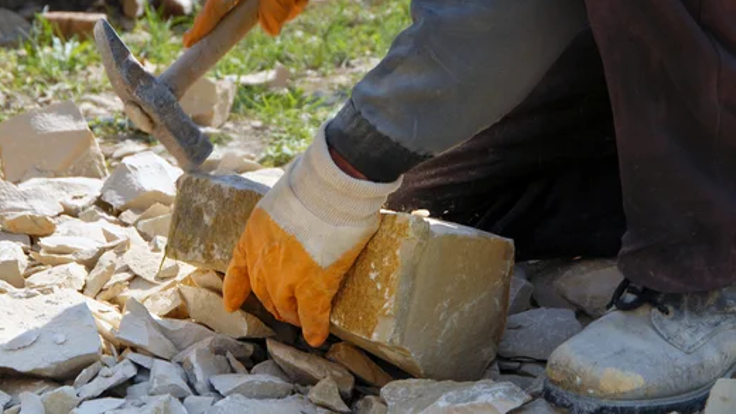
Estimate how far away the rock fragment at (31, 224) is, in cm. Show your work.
Edges: (0, 221), (56, 227)
True size ≈ 13.8 cm
Size in pixels = sqrt((56 - 0)^2 + (227 - 221)^2) = 56 px
Focal length ≈ 1140 px
Distance from the camera = focal length * true size / size in pixels = 1140 * 13.8 / 56 = 280.9 cm
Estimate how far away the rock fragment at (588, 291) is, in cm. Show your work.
Edges: (614, 261), (585, 313)
True size ≈ 13.2 cm
Size in pixels = sqrt((614 - 585)^2 + (313 - 261)^2) = 60 px
Distance from the camera = focal length * true size / size in pixels = 1140 * 13.2 / 60 = 250.8 cm
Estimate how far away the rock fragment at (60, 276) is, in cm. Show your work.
Edges: (26, 278), (85, 282)
True size ≈ 13.5 cm
Size in pixels = sqrt((85 - 26)^2 + (282 - 278)^2) = 59 px
Distance from the camera = focal length * true size / size in pixels = 1140 * 13.5 / 59 = 260.8 cm
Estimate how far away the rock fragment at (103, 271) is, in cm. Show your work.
Edges: (115, 252), (86, 296)
True size ≈ 12.0 cm
Size in pixels = sqrt((115 - 86)^2 + (296 - 252)^2) = 53 px
Distance from the camera = focal length * true size / size in pixels = 1140 * 12.0 / 53 = 258.1 cm
